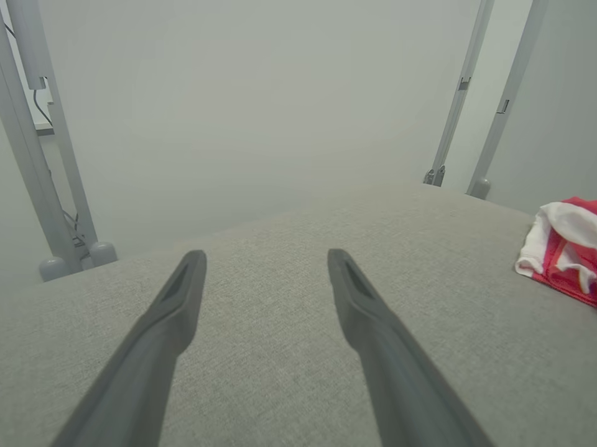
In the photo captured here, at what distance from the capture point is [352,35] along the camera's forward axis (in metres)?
0.64

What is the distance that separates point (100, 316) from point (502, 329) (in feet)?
0.92

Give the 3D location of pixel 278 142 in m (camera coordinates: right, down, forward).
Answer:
(-0.041, -0.168, 0.643)

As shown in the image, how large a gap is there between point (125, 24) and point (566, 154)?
94.7 cm

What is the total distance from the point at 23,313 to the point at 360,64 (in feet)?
2.35

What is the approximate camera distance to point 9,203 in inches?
15.51

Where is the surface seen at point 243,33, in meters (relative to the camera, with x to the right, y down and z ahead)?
(-0.091, -0.314, 0.508)

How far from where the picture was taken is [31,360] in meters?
0.16

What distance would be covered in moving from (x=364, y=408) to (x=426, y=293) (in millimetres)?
119

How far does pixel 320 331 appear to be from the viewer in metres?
0.20

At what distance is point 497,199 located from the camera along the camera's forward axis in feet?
2.97

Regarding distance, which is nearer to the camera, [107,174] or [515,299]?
[515,299]

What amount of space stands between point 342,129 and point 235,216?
0.32 m

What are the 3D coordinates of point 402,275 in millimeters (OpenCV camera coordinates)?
(87, 45, 265)

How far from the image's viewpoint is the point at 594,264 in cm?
26.1

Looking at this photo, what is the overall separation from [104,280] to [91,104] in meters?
0.31

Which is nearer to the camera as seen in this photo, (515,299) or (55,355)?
(55,355)

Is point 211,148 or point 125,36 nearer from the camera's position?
point 125,36

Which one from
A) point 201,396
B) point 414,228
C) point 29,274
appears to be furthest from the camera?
point 29,274

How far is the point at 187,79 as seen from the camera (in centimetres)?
48.5

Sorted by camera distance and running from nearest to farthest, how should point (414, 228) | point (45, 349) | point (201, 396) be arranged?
point (201, 396)
point (45, 349)
point (414, 228)

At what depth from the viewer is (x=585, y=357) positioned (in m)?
0.20

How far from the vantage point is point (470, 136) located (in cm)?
97.5
